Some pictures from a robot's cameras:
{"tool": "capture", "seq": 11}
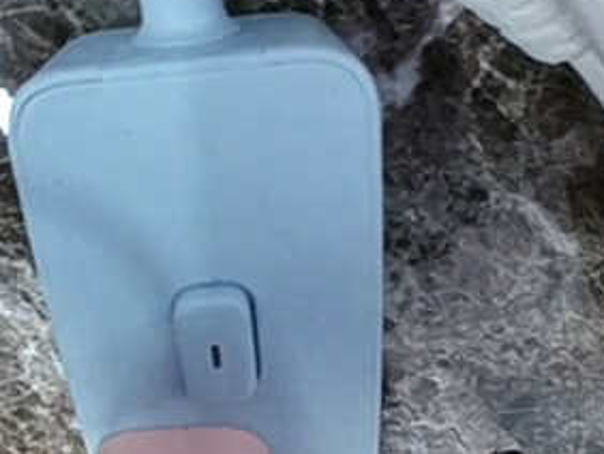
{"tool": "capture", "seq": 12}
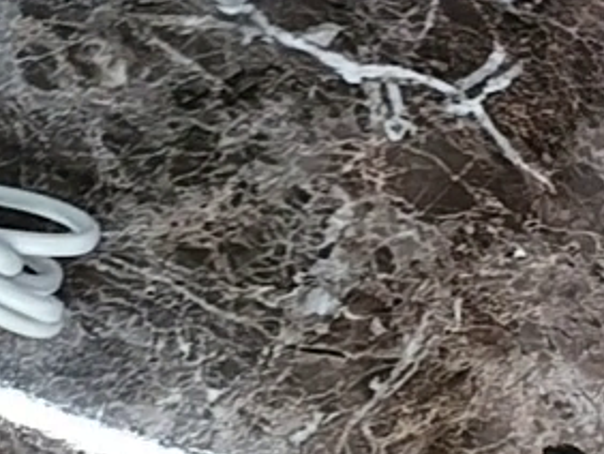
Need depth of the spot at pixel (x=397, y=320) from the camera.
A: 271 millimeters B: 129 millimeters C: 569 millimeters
A
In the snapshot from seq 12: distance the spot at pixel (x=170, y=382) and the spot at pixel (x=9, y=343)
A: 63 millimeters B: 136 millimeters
A
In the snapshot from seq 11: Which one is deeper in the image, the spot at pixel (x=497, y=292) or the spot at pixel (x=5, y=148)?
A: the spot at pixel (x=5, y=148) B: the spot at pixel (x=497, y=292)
B
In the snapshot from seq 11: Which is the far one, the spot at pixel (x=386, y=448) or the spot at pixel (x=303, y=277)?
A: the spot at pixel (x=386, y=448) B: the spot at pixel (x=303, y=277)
A
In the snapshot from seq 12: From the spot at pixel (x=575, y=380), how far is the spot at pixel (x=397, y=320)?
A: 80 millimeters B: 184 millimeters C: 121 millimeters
A
